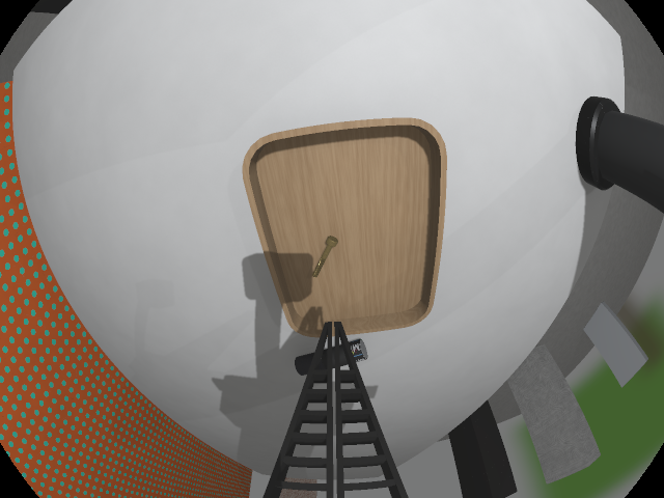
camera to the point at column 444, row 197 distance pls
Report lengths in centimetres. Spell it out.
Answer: thirteen centimetres
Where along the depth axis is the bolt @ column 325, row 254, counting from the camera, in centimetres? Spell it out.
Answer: sixteen centimetres
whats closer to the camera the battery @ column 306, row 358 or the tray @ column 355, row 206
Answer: the tray
